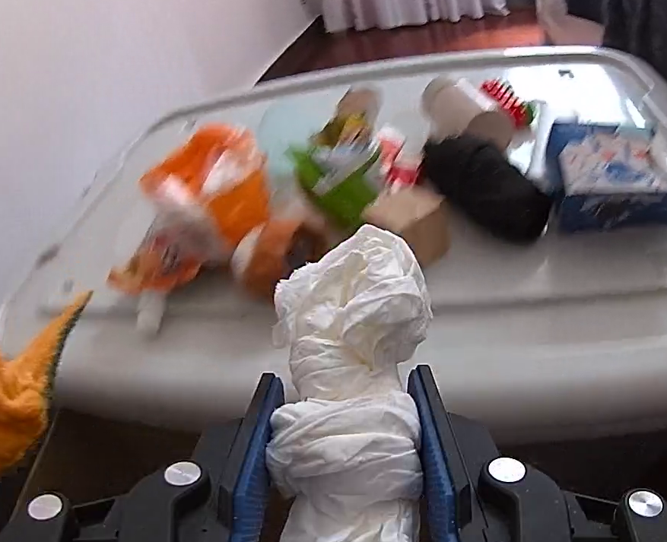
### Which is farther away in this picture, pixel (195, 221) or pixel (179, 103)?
pixel (179, 103)

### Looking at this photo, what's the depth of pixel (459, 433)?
8.8 cm

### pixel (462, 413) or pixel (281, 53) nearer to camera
pixel (462, 413)

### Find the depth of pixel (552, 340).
21.3 cm

